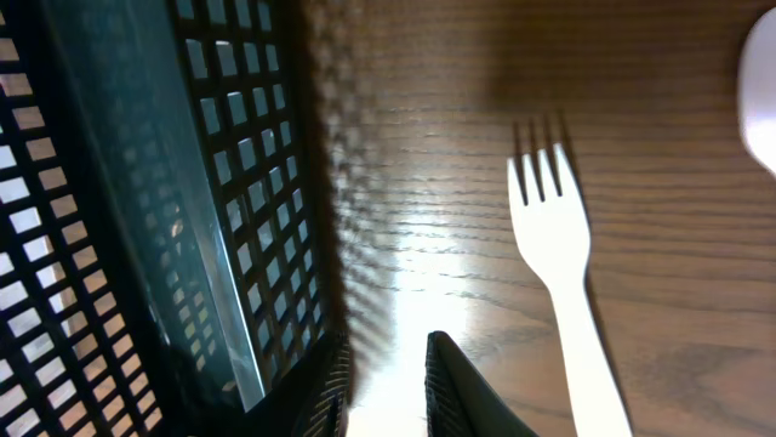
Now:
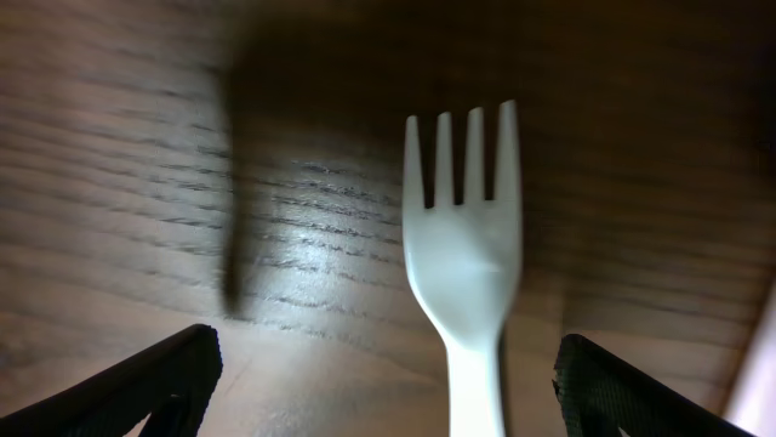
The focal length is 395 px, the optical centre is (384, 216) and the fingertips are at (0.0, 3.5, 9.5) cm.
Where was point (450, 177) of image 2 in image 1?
[535, 187]
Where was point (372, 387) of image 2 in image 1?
[508, 333]
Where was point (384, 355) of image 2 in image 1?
[512, 308]
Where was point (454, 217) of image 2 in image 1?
[542, 209]
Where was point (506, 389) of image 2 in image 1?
[601, 328]
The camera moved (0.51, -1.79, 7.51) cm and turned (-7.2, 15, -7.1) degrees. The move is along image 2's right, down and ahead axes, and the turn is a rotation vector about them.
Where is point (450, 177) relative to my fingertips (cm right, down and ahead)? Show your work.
In image 1: (535, 187)
Lens distortion: small
With the camera's turn undone = (535, 187) rotated by (7.2, -15, 7.1) degrees = (432, 152)
Shift in y = 152 - 177 = -25 px
Pixels from centre = 152 - 216 = -64 px
Depth = (focal length · move down - pixels from centre · move ahead) / shift = (395 · (-1.79) - (-64) · 7.51) / (-25) = (-707.05 - (-480.64)) / (-25) = -226.41 / (-25) = 9.1 cm
Right of the camera = (x - centre x) · depth / focal length = (450 - 384) · 9.1 / 395 = 1.5 cm
Down from the camera = (y - centre y) · depth / focal length = (177 - 216) · 9.1 / 395 = -0.9 cm
From the fingertips = (right, down, depth) - fingertips = (1.5, -0.9, 9.1) - (0.0, 3.5, 9.5) = (1.5, -4.4, -0.4) cm
Would the fingertips close on that exact spot? no
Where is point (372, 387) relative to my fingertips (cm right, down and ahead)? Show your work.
In image 1: (508, 333)
Lens distortion: small
With the camera's turn undone = (508, 333) rotated by (7.2, -15, 7.1) degrees = (388, 284)
Shift in y = 284 - 387 = -103 px
Pixels from centre = 284 - 216 = 68 px
Depth = (focal length · move down - pixels from centre · move ahead) / shift = (395 · (-1.79) - 68 · 7.51) / (-103) = (-707.05 - 510.68) / (-103) = -1217.73 / (-103) = 11.8 cm
Right of the camera = (x - centre x) · depth / focal length = (372 - 384) · 11.8 / 395 = -0.4 cm
Down from the camera = (y - centre y) · depth / focal length = (387 - 216) · 11.8 / 395 = 5.1 cm
From the fingertips = (right, down, depth) - fingertips = (-0.4, 5.1, 11.8) - (0.0, 3.5, 9.5) = (-0.4, 1.6, 2.3) cm
Would the fingertips close on that exact spot? no
